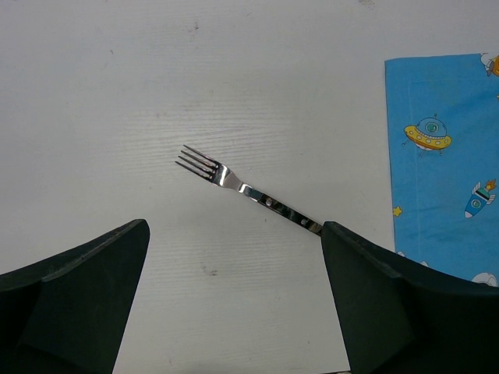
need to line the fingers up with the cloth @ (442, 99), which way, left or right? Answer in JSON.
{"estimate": "right"}
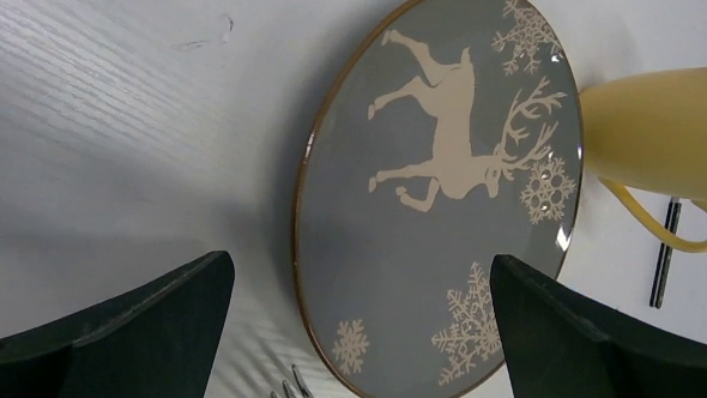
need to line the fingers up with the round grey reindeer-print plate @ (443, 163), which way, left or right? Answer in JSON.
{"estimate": "right"}
